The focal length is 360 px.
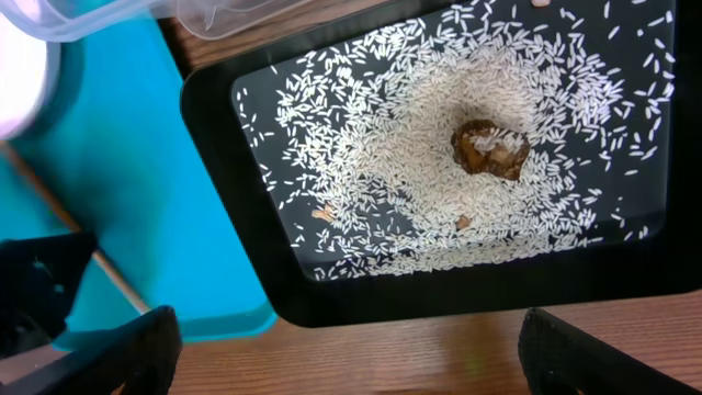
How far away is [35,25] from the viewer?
0.422ft

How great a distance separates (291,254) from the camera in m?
0.280

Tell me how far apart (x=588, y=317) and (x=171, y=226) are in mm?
330

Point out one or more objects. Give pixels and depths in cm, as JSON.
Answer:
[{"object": "black tray", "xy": [253, 230], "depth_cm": 24.7}]

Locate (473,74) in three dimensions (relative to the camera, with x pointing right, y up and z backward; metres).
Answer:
(0.071, 0.069, -0.200)

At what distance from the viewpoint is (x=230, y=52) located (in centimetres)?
22.5

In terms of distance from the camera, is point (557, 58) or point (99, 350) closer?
point (99, 350)

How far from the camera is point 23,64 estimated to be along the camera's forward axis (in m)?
0.245

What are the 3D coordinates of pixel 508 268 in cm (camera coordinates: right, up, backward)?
(11.2, -5.1, -24.8)

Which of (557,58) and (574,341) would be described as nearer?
(574,341)

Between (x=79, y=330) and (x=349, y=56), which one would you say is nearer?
(x=349, y=56)

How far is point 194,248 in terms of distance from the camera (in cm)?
29.8

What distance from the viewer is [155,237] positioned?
300 millimetres

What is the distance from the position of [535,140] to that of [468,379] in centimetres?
21.4

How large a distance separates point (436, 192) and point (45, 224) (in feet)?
1.125

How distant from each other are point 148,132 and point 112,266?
148 millimetres

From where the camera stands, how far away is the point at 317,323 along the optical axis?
260 mm

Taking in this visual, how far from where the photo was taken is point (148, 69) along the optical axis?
0.238m
